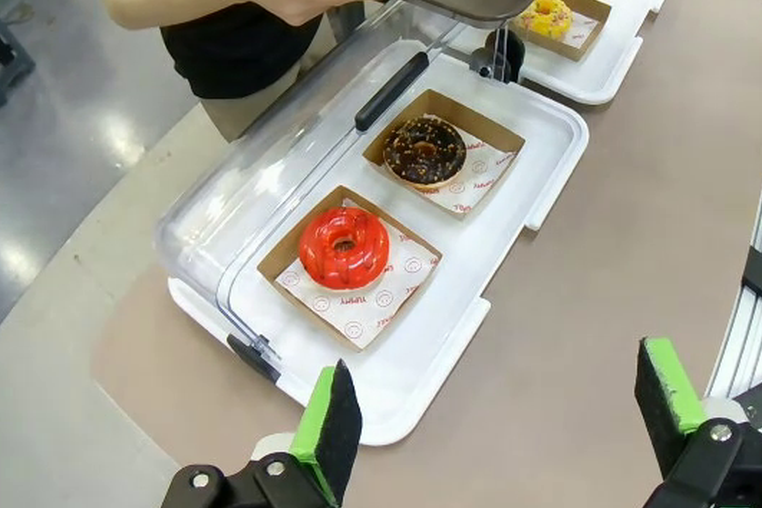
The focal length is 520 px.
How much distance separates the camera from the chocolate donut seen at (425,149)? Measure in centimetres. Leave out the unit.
58.6
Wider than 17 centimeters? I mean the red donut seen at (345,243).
No
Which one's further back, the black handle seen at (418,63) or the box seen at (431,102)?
box
